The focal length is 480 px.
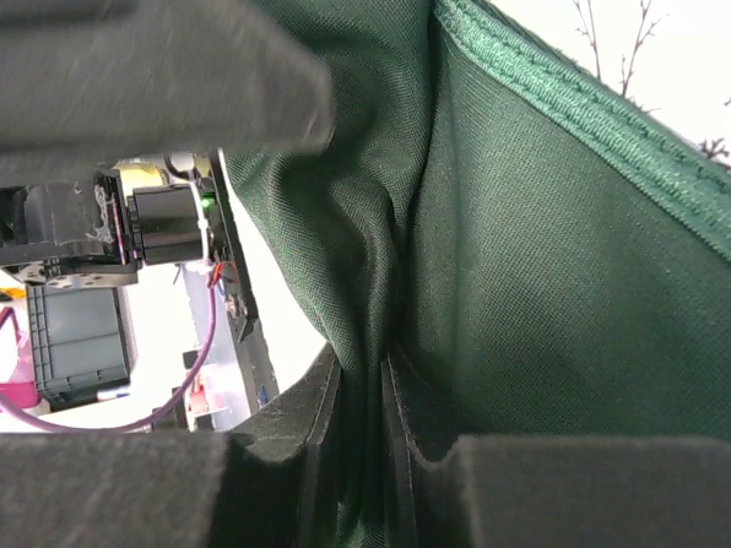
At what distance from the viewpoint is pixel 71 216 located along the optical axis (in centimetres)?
31.8

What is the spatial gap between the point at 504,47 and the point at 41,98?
0.081 metres

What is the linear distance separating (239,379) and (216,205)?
0.163 metres

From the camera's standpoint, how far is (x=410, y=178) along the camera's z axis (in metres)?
0.116

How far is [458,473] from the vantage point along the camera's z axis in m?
0.034

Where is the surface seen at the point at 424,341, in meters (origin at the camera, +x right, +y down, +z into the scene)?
(0.016, 0.018, 0.126)

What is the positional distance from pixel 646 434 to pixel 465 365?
4.3 centimetres

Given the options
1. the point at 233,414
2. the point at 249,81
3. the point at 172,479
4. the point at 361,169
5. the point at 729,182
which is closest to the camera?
the point at 172,479

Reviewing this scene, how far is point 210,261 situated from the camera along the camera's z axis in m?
0.400

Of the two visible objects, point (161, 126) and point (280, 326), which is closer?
point (161, 126)

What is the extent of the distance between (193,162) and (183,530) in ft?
1.349

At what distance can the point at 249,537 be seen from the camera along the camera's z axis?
0.040 m

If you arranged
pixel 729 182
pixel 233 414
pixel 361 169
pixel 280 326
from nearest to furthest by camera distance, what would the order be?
pixel 729 182 → pixel 361 169 → pixel 280 326 → pixel 233 414

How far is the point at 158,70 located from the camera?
0.262ft

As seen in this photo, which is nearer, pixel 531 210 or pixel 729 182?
pixel 729 182

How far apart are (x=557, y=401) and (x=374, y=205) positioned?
6.0cm

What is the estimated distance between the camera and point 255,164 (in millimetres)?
120

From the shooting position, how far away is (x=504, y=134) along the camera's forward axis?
0.093 m

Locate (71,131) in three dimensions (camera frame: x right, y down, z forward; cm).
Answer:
(-4.9, -2.4, 8.1)

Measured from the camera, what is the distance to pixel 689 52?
64 mm

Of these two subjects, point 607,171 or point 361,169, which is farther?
point 361,169

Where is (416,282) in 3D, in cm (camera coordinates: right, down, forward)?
(1.3, 0.2, 12.5)
